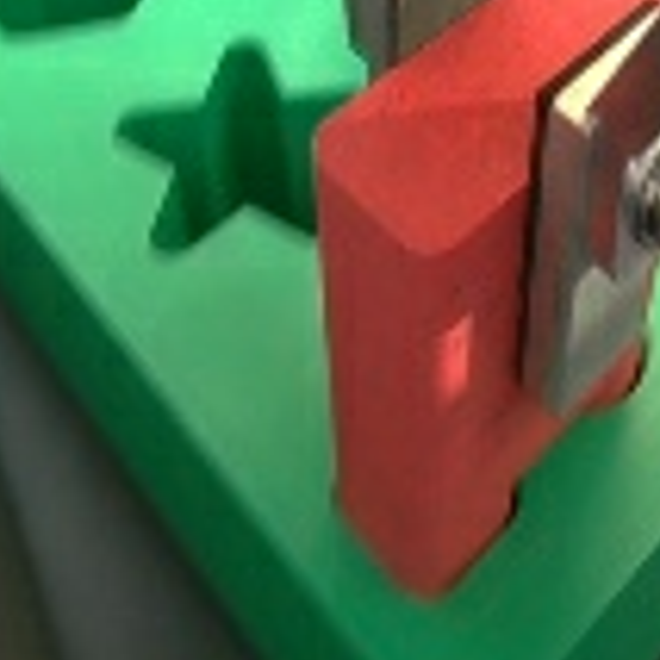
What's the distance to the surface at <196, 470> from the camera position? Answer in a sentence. The distance from the camera to the surface at <196, 470> comes out to 18.5 centimeters.
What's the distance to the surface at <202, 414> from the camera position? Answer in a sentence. The distance from the camera to the surface at <202, 414> comes out to 18.1 centimeters.
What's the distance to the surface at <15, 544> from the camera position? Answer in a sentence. The distance from the camera to the surface at <15, 544> comes out to 22.3 centimeters.
